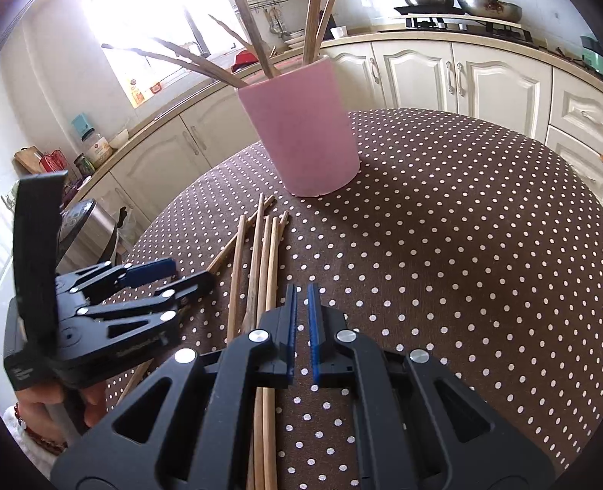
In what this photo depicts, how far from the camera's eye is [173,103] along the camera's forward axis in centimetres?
120.3

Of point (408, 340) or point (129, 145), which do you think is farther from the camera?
point (129, 145)

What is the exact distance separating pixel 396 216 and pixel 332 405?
0.433ft

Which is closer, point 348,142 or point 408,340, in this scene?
point 408,340

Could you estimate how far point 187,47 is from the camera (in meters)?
0.900

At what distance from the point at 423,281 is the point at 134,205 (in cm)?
124.1

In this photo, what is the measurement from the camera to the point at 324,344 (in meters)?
0.077

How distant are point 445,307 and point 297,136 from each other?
15.3 centimetres

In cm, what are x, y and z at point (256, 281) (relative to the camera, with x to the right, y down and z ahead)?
(-3.0, 2.5, 15.7)

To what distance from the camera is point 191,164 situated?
1.028 metres

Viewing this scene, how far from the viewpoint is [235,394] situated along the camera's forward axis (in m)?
0.052

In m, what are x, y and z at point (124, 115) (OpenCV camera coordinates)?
(-1.175, -0.825, 1.039)

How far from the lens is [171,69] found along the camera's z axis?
1121 millimetres

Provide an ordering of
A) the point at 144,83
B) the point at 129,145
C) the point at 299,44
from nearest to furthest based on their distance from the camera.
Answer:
1. the point at 129,145
2. the point at 144,83
3. the point at 299,44

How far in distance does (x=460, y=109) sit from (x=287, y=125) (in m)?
0.956

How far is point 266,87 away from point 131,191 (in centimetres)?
112.4

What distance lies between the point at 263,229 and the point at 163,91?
1639mm

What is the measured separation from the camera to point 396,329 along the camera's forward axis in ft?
0.375

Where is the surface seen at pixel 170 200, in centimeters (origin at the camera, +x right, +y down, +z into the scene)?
(-67.4, -22.1, 105.7)

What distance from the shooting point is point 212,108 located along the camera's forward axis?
93.3 centimetres

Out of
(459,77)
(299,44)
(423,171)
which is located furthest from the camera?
(299,44)

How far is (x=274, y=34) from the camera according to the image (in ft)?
4.140

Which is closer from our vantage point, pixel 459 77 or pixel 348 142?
pixel 348 142
